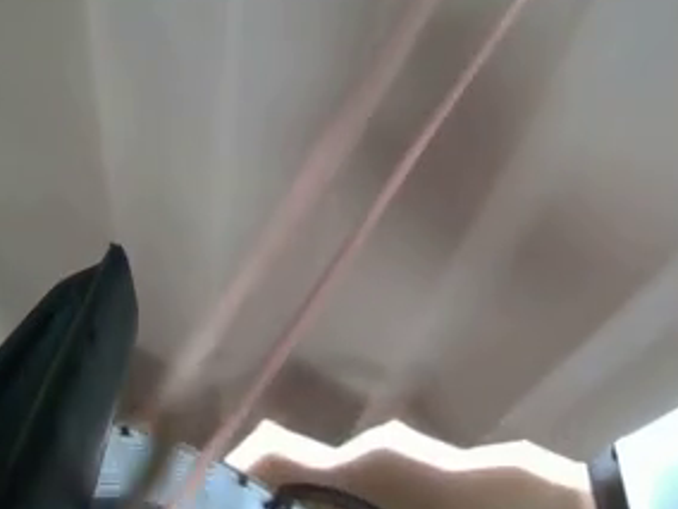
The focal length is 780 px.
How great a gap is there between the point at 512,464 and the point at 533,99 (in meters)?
0.782

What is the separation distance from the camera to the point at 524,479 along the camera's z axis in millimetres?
1150

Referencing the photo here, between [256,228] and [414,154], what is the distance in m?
0.141

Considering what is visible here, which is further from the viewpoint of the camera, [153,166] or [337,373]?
[337,373]

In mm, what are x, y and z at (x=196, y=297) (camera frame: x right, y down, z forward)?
(-121, 38, 670)

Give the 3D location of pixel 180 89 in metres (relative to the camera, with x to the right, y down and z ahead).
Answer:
(-0.089, -0.092, 0.450)

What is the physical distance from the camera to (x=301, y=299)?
693 mm

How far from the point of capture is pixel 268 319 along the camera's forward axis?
70.7cm

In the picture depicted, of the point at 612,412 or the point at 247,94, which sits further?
the point at 612,412

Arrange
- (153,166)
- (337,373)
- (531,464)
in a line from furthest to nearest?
(531,464)
(337,373)
(153,166)

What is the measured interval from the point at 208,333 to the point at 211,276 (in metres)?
0.098

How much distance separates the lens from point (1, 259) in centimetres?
57.5

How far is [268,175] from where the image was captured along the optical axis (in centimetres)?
53.5

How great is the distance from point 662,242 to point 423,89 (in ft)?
0.935

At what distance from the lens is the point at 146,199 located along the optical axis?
53.7 centimetres

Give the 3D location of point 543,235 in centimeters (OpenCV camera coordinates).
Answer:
(16.8, -1.5, 63.7)

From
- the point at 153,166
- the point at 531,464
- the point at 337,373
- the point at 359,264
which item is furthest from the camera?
the point at 531,464

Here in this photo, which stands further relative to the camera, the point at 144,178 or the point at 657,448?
the point at 657,448

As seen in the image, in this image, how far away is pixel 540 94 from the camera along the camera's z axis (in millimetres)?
498

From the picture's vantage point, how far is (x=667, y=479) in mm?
999

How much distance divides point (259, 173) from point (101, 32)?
153 millimetres

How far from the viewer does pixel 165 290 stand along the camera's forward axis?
0.648m

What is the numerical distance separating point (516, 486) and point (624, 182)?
700 mm
